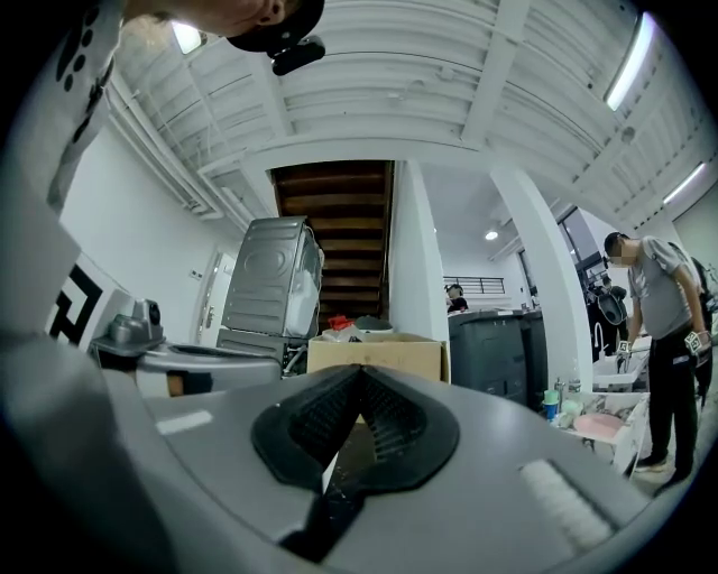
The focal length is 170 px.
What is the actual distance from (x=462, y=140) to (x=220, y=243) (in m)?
3.380

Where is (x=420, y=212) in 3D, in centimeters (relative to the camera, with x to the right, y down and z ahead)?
(38.3, -47.6, 106.0)

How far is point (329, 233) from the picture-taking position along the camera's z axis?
1.936m

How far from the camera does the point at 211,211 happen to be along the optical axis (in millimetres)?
1686

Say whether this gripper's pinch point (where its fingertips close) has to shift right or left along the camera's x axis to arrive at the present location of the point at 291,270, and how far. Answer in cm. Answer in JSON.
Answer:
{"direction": "left", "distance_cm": 43.1}

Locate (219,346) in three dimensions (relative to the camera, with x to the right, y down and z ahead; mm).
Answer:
(-889, 397, 823)

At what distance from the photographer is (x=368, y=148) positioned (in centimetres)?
119.4

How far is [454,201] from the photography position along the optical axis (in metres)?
3.707

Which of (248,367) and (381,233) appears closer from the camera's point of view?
(248,367)

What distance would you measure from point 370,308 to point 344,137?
2.238 m

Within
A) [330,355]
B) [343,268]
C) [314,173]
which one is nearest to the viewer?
[330,355]

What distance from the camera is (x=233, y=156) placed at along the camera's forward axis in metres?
1.104

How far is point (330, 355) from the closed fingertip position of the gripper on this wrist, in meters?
0.526

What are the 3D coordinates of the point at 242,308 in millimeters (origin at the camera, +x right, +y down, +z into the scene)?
(-737, 159, 905)

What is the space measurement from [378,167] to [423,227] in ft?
3.212

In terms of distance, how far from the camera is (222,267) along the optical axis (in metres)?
2.238

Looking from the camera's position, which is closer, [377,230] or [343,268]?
[377,230]

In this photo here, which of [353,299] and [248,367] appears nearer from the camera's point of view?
[248,367]

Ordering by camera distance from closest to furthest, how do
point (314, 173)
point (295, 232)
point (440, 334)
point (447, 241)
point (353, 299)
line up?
point (440, 334), point (295, 232), point (314, 173), point (353, 299), point (447, 241)

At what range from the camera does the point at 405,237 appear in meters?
1.498

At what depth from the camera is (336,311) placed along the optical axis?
265.8cm

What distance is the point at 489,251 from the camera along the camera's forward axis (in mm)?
5395

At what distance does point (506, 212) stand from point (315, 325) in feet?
18.277

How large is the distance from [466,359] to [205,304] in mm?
3083

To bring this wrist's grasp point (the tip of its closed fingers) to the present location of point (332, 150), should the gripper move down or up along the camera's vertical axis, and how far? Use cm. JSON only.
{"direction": "up", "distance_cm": 117.7}

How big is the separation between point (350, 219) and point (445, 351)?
1.681m

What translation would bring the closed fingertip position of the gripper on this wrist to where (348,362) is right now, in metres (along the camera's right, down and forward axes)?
(-0.046, 0.231, 0.460)
